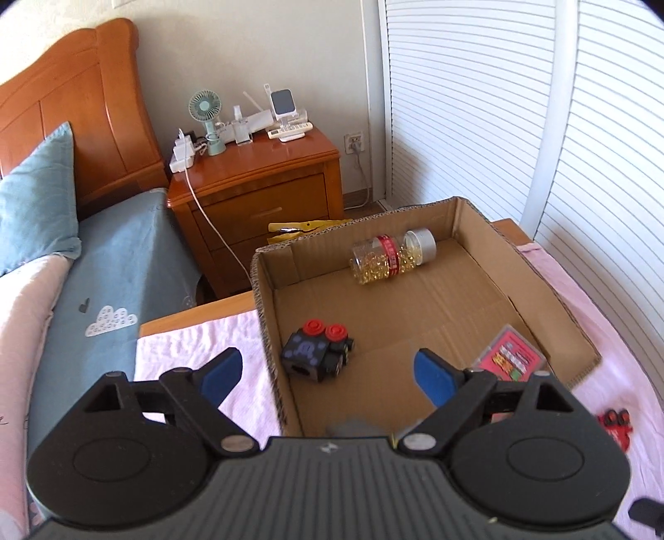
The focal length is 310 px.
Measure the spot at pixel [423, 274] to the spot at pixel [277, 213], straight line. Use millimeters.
About 607 mm
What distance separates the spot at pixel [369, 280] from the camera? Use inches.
About 13.1 in
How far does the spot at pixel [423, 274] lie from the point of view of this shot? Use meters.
About 0.346 m
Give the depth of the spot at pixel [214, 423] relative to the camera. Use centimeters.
About 6.7 cm
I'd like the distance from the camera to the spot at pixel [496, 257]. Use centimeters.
About 30.6 cm
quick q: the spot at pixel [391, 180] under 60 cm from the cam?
No
